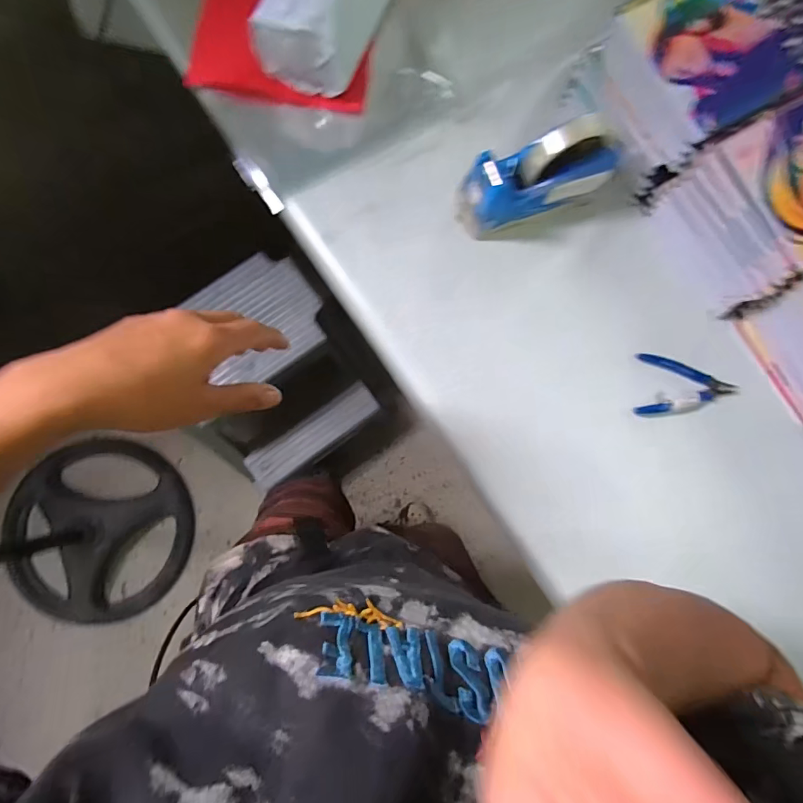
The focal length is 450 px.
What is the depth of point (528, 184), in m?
0.454
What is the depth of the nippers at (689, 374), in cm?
51.9
